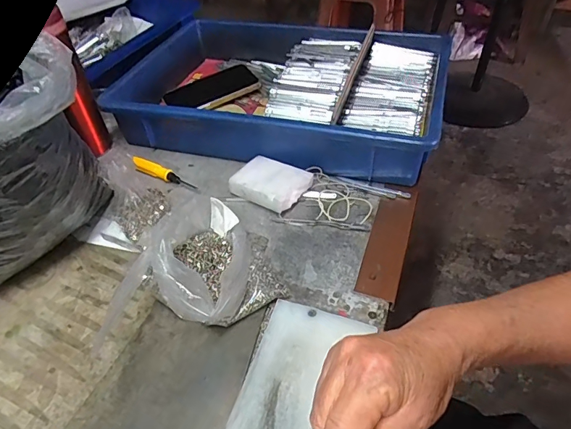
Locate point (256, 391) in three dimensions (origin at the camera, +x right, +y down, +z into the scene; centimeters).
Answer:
(-2.2, 13.9, 32.9)

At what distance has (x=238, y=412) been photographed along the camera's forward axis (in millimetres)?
318

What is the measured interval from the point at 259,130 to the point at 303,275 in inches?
7.24

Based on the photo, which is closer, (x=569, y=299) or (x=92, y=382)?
(x=569, y=299)

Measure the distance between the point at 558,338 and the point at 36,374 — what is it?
40.2 cm

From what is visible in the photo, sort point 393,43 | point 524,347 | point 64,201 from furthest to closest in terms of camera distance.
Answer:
point 393,43, point 64,201, point 524,347

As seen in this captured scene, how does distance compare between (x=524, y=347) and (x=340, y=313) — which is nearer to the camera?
(x=524, y=347)

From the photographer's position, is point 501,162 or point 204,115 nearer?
point 204,115

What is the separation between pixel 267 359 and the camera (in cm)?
34.6

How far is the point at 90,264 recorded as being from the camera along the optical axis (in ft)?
1.43

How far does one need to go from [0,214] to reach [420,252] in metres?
1.14

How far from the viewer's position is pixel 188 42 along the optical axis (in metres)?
0.71

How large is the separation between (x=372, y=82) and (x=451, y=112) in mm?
1180

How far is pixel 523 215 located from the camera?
1.27 m

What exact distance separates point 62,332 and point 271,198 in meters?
0.24

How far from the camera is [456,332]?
0.872 ft

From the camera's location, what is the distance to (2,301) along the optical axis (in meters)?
0.41

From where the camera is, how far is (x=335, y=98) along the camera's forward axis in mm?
540

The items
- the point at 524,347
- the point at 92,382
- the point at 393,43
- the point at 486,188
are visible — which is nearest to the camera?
the point at 524,347

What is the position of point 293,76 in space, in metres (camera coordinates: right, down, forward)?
(0.012, -0.192, 0.581)

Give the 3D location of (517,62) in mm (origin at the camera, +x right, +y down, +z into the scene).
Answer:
(1016, -664, 1829)

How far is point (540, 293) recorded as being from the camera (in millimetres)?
288

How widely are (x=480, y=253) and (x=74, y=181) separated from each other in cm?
111.7
